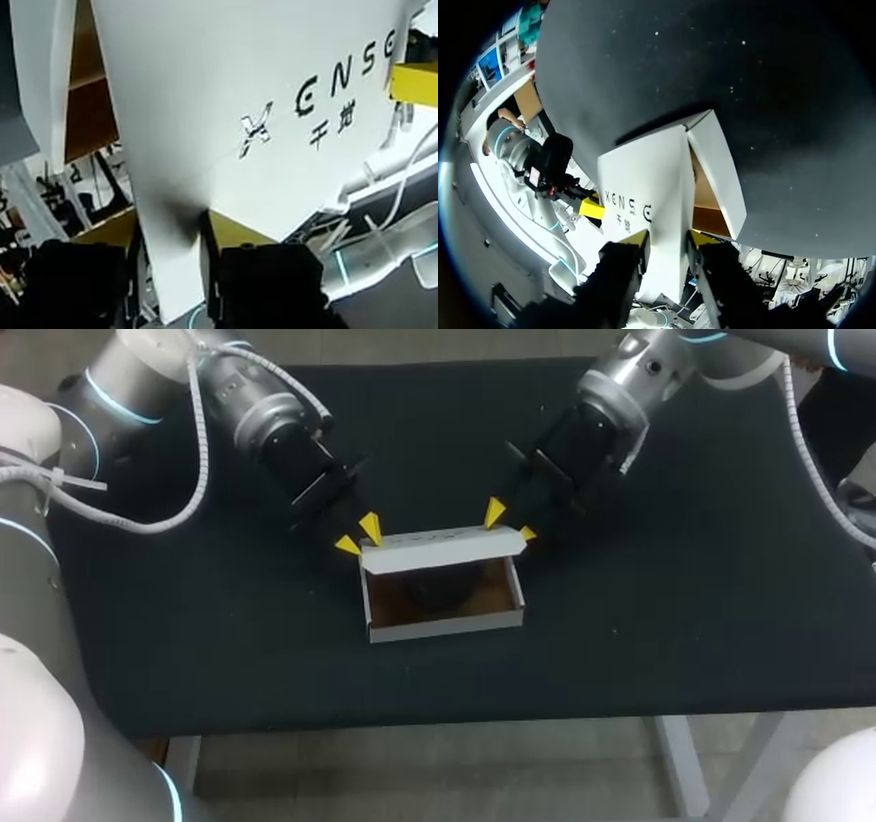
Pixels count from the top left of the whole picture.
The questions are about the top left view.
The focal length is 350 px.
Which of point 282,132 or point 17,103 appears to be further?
point 17,103

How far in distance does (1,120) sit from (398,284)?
465.4cm

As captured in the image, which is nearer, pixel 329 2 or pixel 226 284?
pixel 226 284

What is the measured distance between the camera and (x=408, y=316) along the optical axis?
11.520 ft

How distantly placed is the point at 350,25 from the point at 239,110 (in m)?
0.067

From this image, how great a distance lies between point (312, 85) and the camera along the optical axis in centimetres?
12.5

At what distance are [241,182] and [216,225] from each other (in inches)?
0.81

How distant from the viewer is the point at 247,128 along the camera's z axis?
0.108 m

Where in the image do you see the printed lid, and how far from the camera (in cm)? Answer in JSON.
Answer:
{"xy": [239, 75], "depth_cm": 9.1}

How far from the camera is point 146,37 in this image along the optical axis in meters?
0.065

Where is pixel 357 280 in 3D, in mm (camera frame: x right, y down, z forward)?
(264, 231, 613)

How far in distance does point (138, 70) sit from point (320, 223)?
5.970m

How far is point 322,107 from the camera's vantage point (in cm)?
14.2

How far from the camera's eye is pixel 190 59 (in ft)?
0.248

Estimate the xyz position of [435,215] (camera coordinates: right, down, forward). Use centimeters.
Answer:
(40.3, 11.7, 56.5)

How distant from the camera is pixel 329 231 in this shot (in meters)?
5.617

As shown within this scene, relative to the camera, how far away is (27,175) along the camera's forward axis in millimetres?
975

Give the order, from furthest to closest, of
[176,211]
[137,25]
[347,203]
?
1. [347,203]
2. [176,211]
3. [137,25]
